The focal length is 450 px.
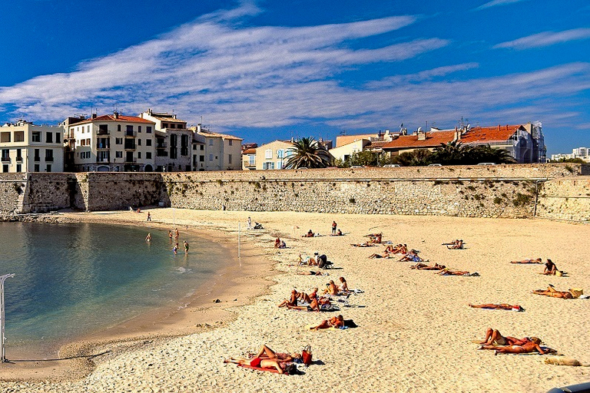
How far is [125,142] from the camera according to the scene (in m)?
63.3

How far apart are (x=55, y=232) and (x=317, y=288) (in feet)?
102

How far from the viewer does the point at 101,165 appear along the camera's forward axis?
62281 millimetres

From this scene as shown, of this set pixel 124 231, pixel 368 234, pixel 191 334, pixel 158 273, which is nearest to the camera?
pixel 191 334

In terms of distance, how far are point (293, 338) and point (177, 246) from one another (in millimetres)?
18202

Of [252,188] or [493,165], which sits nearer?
[493,165]

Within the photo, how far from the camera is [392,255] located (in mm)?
23828

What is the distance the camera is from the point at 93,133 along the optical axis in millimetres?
61719

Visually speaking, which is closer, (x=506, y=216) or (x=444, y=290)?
(x=444, y=290)

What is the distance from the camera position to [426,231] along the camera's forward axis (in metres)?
30.8

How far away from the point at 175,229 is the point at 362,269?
22.3 metres

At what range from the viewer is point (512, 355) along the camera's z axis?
10500 millimetres

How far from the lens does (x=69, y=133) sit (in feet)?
221

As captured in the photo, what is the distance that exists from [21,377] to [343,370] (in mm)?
7197

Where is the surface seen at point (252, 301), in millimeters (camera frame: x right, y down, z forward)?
(-1513, 3722, 16141)

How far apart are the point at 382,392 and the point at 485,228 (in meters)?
24.0

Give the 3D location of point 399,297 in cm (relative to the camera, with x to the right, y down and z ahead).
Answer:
(364, 353, 1590)

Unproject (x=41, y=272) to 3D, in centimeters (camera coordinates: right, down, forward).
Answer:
(-1288, 384, 2308)

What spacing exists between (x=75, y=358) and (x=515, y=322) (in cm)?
1168

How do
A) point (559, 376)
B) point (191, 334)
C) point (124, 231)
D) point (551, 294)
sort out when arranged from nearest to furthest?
point (559, 376), point (191, 334), point (551, 294), point (124, 231)

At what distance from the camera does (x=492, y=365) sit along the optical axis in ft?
32.8

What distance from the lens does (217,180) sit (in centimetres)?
4828

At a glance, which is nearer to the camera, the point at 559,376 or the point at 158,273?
the point at 559,376
